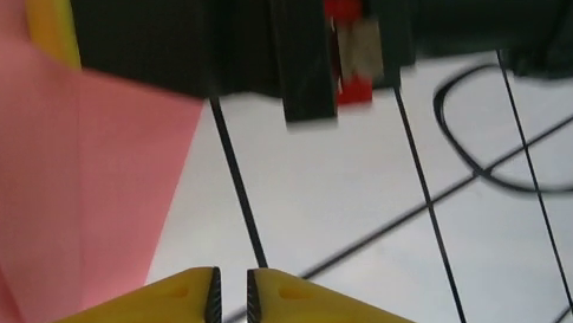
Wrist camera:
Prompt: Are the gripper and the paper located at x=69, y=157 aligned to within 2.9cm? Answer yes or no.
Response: No

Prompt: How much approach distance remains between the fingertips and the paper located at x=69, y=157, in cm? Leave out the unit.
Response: 5.3

